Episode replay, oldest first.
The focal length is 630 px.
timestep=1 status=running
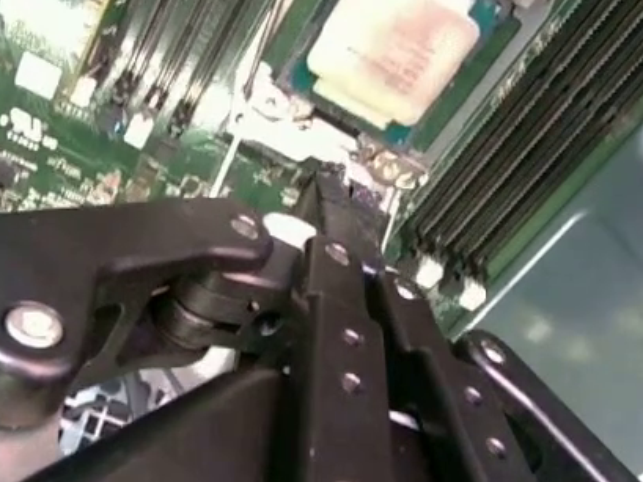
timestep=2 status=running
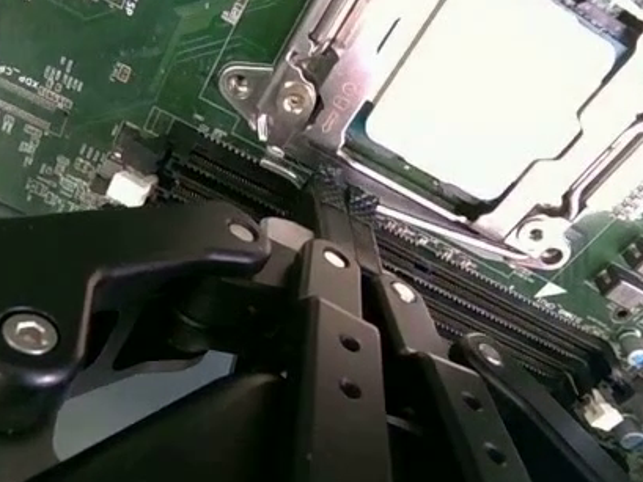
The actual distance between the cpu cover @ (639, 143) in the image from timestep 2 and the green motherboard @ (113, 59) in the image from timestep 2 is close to 0.122 metres.
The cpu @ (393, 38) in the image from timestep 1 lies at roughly 0.195 metres from the camera.
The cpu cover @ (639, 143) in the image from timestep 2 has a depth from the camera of 0.147 metres.
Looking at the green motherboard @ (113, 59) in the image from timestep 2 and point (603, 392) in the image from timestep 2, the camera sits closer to the green motherboard @ (113, 59) in the image from timestep 2.
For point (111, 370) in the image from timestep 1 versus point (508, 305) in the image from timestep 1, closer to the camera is point (111, 370) in the image from timestep 1.
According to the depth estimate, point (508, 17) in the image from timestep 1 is 0.200 metres from the camera.
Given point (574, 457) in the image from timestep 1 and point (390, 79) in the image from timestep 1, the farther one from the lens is point (390, 79) in the image from timestep 1.
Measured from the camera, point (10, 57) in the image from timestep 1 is 0.200 metres away.
